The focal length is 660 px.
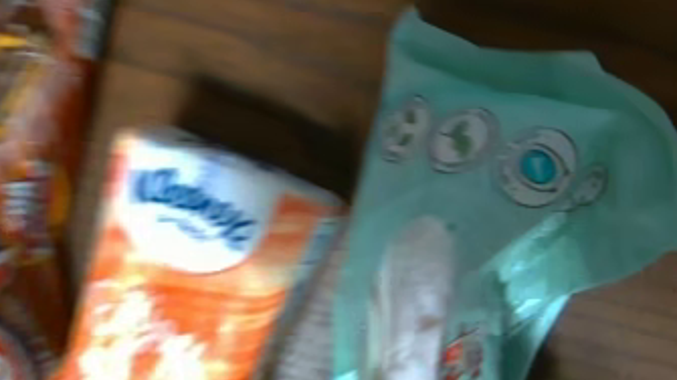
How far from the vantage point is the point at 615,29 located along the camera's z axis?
0.153m

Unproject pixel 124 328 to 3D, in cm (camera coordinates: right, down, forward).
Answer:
(-4.9, 3.2, 14.5)

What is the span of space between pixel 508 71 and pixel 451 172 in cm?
2.3

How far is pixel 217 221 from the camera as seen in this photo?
142 mm

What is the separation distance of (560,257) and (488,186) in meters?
0.021

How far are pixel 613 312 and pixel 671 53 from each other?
58 mm

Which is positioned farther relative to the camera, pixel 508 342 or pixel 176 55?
pixel 176 55

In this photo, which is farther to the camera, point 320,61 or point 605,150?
point 320,61

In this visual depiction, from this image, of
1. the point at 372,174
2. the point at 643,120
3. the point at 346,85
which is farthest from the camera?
the point at 346,85

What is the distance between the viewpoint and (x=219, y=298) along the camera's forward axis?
14.1cm

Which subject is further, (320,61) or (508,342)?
(320,61)

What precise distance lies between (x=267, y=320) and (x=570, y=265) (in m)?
0.063

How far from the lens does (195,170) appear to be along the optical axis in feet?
0.471

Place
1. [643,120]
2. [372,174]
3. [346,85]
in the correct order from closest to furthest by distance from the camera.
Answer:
[643,120]
[372,174]
[346,85]

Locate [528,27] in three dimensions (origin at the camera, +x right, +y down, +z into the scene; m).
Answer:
(0.043, -0.037, 0.157)

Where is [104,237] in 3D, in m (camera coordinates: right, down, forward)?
(-0.054, 0.011, 0.146)

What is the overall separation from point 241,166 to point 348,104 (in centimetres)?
3.5

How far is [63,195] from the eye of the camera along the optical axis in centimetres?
17.6

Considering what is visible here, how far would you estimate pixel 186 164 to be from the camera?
144 mm

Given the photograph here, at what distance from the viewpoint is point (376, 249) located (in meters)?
0.129

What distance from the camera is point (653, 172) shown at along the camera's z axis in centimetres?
11.2

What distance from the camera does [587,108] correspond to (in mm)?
117

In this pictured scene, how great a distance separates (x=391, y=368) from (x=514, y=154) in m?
0.045
